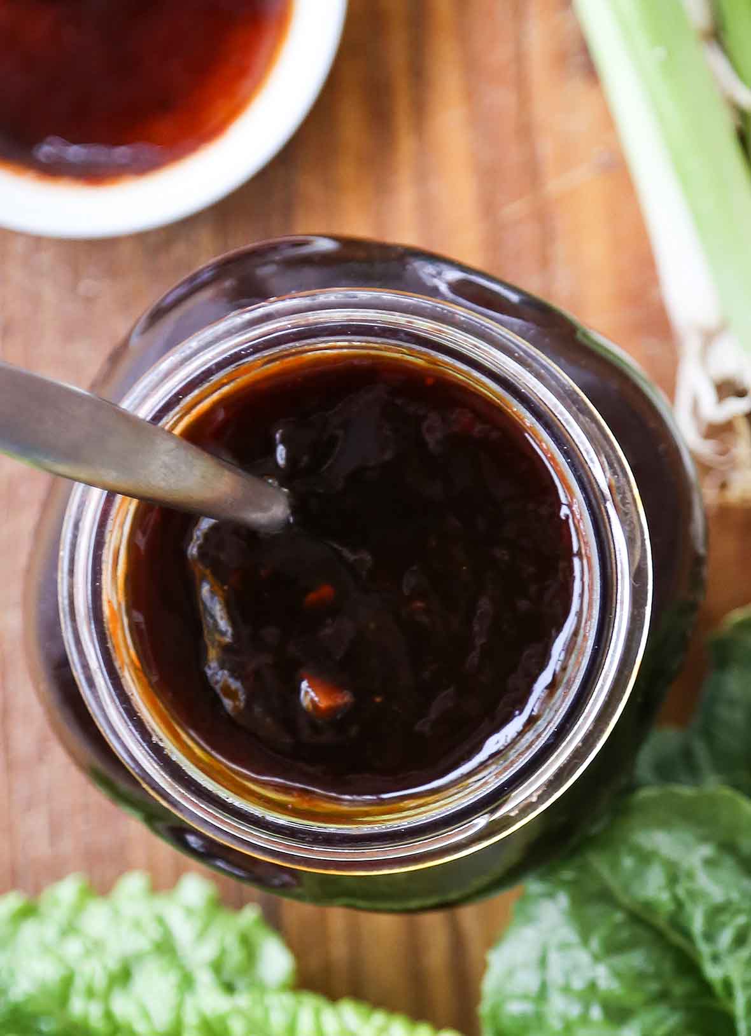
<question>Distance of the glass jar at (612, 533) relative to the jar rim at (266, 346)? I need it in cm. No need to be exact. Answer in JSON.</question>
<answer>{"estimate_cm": 5}</answer>
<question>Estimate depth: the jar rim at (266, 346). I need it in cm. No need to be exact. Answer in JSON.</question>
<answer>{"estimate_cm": 22}</answer>
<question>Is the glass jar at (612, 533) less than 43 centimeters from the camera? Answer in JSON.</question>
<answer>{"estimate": true}</answer>
